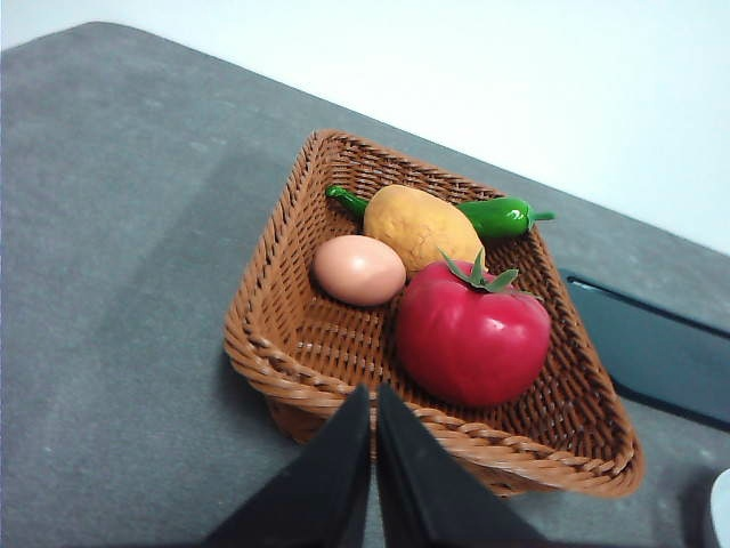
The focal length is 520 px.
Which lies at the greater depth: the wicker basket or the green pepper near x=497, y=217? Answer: the green pepper
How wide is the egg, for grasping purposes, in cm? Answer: 5.8 centimetres
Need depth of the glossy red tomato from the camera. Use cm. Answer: 25.2 centimetres
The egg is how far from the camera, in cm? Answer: 30.7 centimetres
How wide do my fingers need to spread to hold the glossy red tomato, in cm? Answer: 7.7 centimetres
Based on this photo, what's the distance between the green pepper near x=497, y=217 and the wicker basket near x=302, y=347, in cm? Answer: 19.5 centimetres
